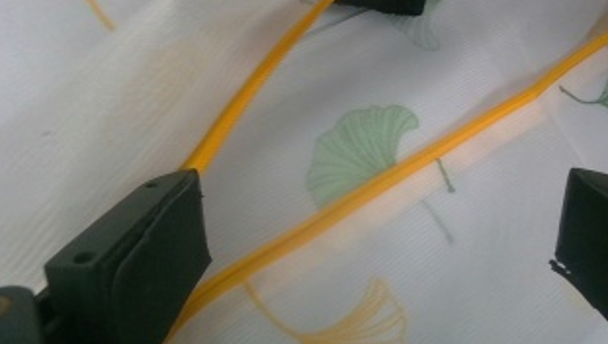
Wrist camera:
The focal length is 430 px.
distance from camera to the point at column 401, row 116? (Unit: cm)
That's 16.2 centimetres.
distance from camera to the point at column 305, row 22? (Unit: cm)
That's 15.3 centimetres.
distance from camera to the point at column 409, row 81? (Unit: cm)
That's 16.7 centimetres.
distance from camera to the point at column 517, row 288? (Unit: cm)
That's 15.5 centimetres.
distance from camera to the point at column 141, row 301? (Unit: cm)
That's 7.1 centimetres.
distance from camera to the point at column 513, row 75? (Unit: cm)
That's 17.8 centimetres.
